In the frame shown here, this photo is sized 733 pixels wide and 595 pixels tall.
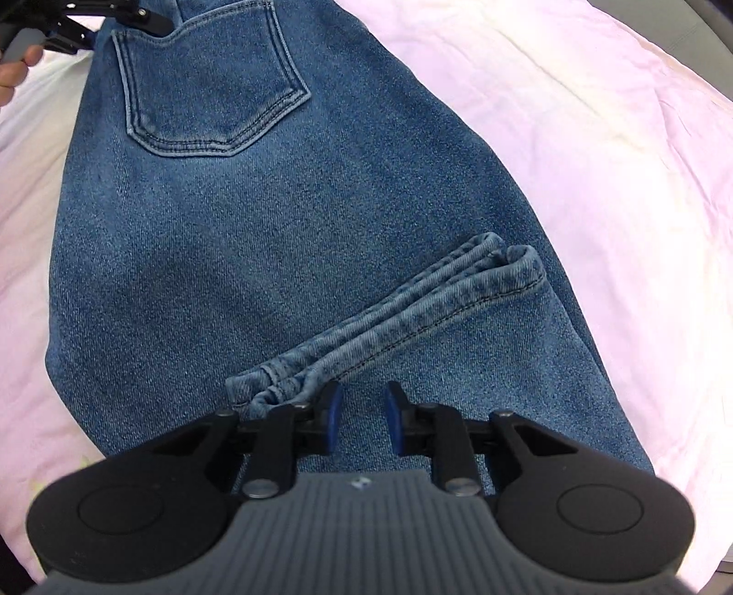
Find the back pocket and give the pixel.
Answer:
(205, 87)

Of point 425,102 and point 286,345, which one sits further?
point 425,102

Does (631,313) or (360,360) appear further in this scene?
(631,313)

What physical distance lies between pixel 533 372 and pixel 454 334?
53 millimetres

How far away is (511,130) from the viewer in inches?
8.16

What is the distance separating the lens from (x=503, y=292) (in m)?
0.175

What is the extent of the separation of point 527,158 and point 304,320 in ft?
0.602

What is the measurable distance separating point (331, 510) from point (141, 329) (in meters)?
0.134

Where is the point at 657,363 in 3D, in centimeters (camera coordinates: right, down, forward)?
(22.1, 4.1, 19.0)

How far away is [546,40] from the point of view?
0.859 feet

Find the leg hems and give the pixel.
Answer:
(403, 315)

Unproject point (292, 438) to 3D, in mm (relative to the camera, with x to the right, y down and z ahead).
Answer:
(-19, 32, 79)

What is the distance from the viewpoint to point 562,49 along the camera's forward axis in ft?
0.870

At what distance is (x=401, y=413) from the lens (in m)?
0.104

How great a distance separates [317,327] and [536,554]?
5.63 inches

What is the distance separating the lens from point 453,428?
0.277 feet

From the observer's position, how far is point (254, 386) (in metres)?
0.138

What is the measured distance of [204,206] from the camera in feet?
0.549

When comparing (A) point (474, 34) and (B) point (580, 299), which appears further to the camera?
(A) point (474, 34)
